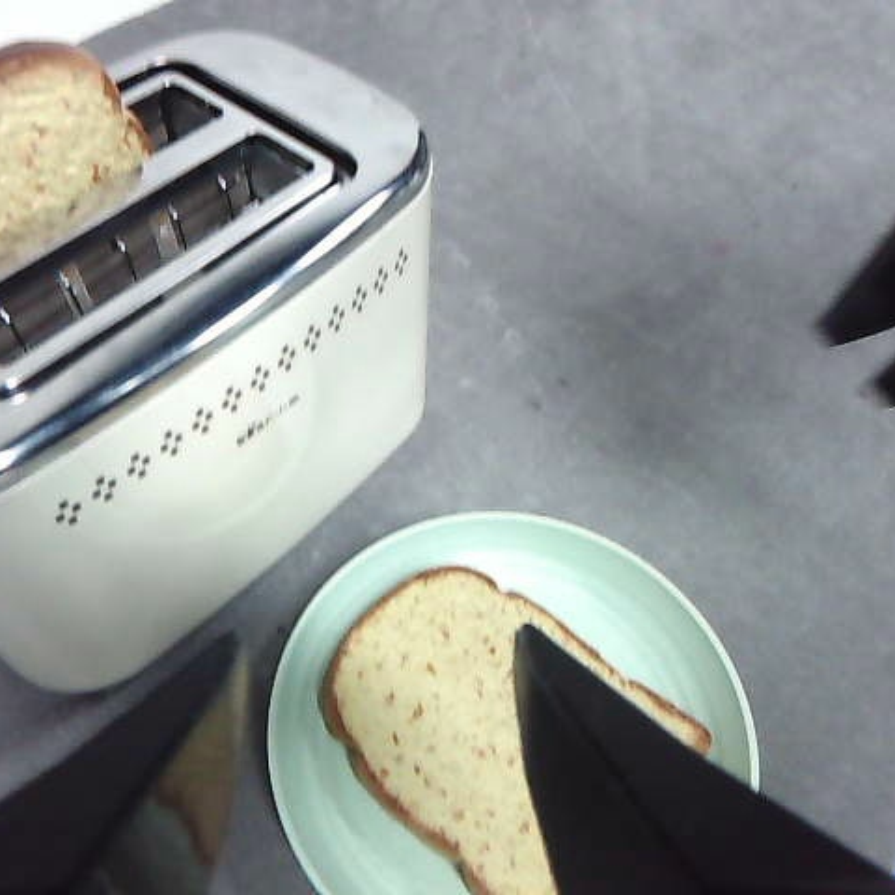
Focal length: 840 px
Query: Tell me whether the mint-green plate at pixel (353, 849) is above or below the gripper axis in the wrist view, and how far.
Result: Jog 8.2 inches down.
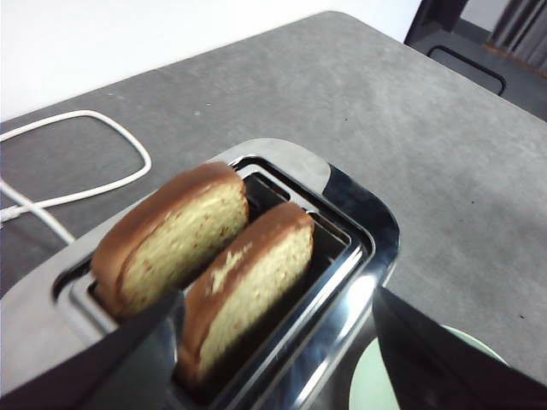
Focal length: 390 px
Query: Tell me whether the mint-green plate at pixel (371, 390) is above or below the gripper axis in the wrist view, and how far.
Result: Jog 9.2 inches down.
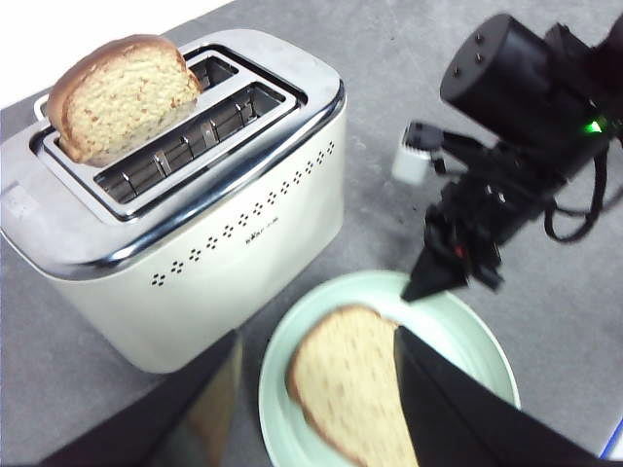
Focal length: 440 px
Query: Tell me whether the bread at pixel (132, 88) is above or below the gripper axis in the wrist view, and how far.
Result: Jog 2.3 inches up.
